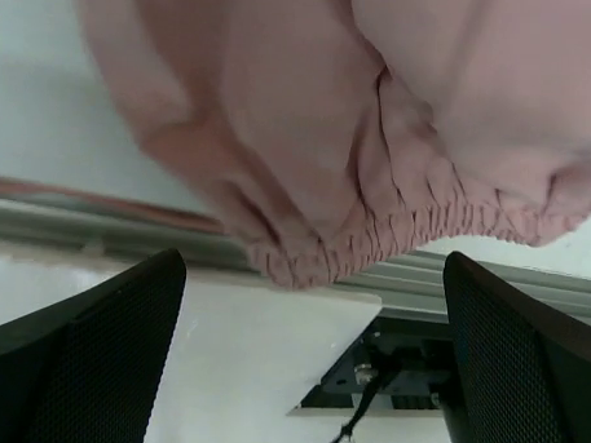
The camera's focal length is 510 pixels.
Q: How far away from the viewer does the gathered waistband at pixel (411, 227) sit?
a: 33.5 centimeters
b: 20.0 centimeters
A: b
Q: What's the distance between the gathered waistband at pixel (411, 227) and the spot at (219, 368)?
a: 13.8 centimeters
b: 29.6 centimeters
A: a
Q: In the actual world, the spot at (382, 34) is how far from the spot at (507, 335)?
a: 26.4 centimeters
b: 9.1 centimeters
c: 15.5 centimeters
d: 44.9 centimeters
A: b
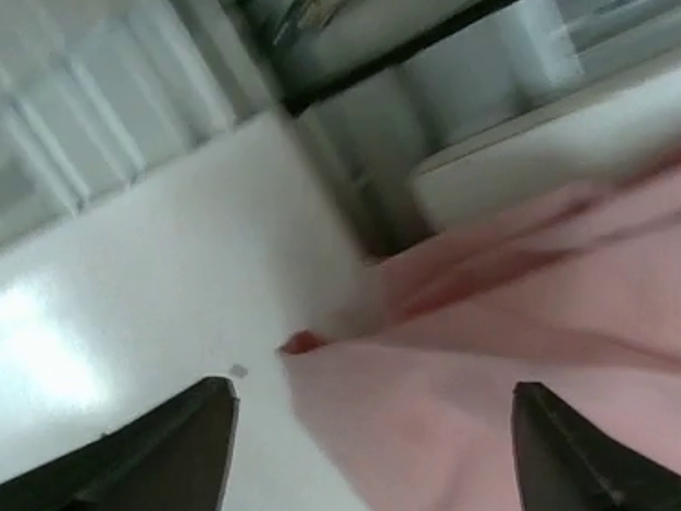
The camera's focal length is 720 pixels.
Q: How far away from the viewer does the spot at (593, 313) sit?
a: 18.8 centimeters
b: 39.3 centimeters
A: a
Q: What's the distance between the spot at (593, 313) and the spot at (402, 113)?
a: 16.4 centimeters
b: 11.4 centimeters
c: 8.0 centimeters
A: c
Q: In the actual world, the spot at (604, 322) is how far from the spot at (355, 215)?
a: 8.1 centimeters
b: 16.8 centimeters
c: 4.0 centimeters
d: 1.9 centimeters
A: a
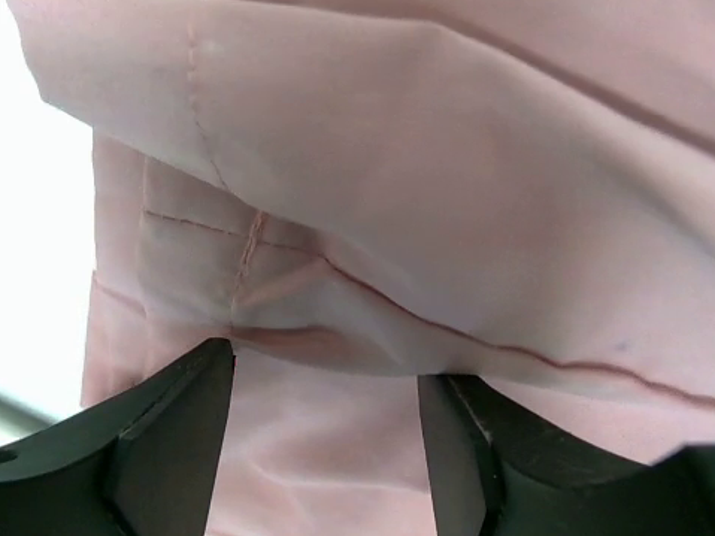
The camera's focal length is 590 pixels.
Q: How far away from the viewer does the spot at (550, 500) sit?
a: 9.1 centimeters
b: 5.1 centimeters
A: b
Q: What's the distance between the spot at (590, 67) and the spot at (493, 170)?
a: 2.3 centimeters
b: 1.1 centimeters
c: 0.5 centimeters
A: a
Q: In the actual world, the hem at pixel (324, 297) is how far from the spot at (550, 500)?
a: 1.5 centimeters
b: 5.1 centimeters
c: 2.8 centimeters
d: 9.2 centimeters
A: d
